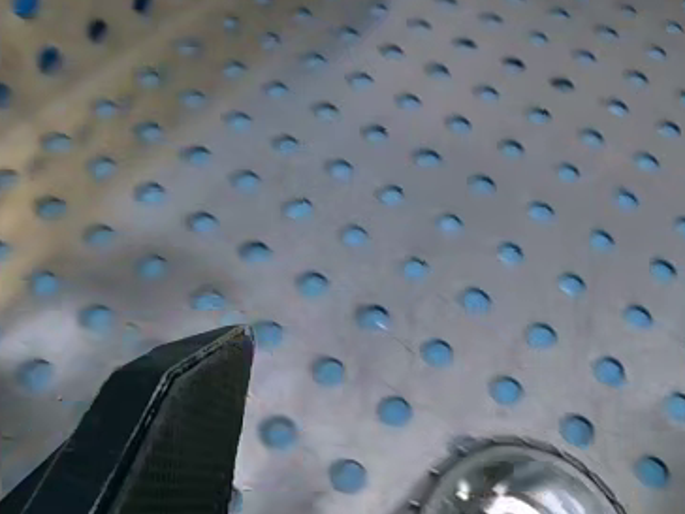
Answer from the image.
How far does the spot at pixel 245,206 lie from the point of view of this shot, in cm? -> 17.6 cm
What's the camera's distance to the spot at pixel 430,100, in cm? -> 20.1 cm
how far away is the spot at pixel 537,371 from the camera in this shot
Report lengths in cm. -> 14.7 cm
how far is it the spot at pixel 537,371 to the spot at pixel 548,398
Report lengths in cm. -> 0.6 cm
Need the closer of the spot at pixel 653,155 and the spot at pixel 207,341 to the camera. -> The spot at pixel 207,341
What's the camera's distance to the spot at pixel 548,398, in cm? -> 14.3 cm
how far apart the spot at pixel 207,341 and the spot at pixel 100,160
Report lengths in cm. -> 10.5 cm
